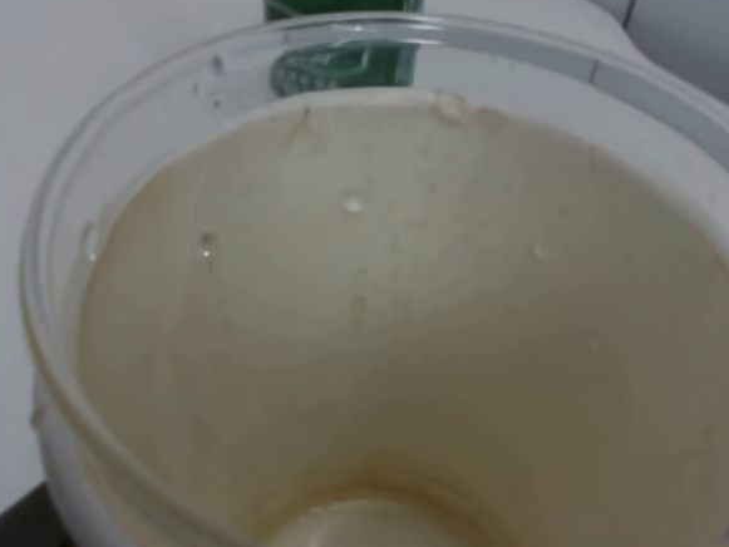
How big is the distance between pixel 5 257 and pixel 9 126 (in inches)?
3.00

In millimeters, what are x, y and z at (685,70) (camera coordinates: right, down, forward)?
(166, -105, 397)

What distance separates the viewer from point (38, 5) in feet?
1.189

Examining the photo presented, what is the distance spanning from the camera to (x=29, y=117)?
300 millimetres

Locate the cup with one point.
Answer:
(380, 314)

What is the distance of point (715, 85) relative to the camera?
0.389 metres

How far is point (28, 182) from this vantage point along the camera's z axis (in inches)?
10.62

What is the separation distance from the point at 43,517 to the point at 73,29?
1.054 feet

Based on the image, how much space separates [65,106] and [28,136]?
28 mm

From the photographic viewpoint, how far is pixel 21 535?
79 millimetres

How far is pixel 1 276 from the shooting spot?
234 mm

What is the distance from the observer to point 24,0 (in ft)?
1.193

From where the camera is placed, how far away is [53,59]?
334mm

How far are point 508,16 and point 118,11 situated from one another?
20.4 cm

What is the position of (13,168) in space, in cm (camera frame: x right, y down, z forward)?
(-12.4, -3.7, 27.3)
